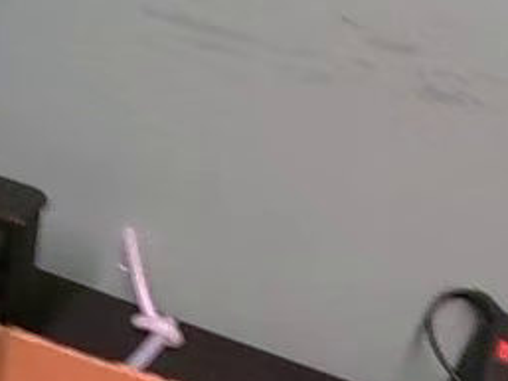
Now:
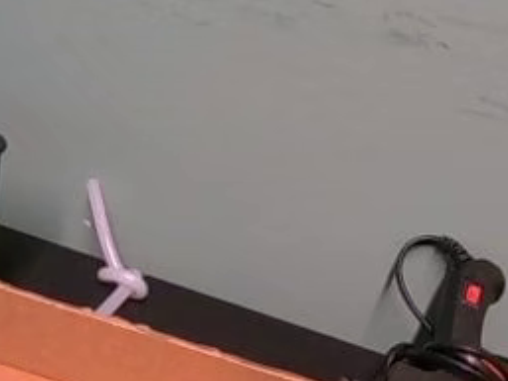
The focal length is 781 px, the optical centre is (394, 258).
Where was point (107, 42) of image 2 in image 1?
[147, 96]
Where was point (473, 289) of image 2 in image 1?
[504, 346]
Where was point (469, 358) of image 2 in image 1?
out of view
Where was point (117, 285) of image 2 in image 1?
[151, 333]
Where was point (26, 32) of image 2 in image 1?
[69, 85]
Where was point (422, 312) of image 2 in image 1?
[452, 366]
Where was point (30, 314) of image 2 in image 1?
[68, 369]
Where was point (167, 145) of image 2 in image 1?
[203, 195]
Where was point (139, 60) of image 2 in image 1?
[177, 113]
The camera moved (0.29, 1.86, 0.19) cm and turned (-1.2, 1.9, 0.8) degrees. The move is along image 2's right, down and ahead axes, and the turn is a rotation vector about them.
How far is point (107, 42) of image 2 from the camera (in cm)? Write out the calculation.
In image 1: (147, 96)
Lens distortion: small
With the camera's turn undone = (147, 96) rotated by (1.2, -1.9, -0.8) degrees = (115, 81)
Parallax in y = 81 - 42 = 39 px
Pixels from centre = 81 - 258 = -177 px
Depth = (focal length · move down - pixels from centre · move ahead) / parallax = (781 · 1.86 - (-177) · 0.19) / 39 = (1452.66 - (-33.63)) / 39 = 1486.29 / 39 = 38.1 cm
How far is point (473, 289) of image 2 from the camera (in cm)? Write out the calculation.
In image 1: (504, 346)
Lens distortion: small
With the camera's turn undone = (504, 346) rotated by (1.2, -1.9, -0.8) degrees = (479, 328)
Parallax in y = 328 - 289 = 39 px
Pixels from centre = 328 - 258 = 70 px
Depth = (focal length · move down - pixels from centre · move ahead) / parallax = (781 · 1.86 - 70 · 0.19) / 39 = (1452.66 - 13.3) / 39 = 1439.36 / 39 = 36.9 cm
